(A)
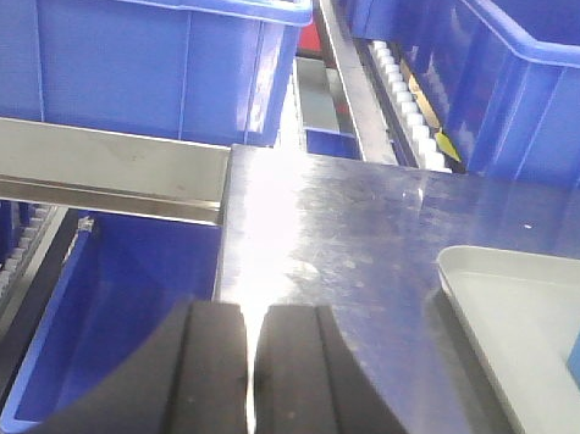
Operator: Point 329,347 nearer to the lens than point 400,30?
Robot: yes
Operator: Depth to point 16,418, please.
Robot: Point 16,418 sits about 29.0 inches away.
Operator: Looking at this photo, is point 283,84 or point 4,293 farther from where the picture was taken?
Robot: It would be point 4,293.
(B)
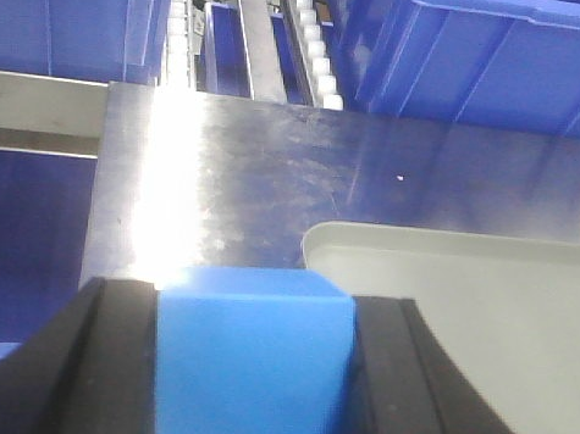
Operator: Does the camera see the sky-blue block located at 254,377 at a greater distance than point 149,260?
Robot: no
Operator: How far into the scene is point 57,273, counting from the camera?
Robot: 38.4 inches or so.
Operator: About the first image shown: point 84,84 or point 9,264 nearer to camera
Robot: Point 84,84, it seems.
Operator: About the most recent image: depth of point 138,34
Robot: 20.0 inches.
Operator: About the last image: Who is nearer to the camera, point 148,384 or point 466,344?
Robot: That would be point 148,384.
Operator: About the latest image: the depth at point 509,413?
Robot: I'd estimate 14.4 inches.
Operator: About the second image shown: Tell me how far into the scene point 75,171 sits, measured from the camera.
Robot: About 45.8 inches from the camera.
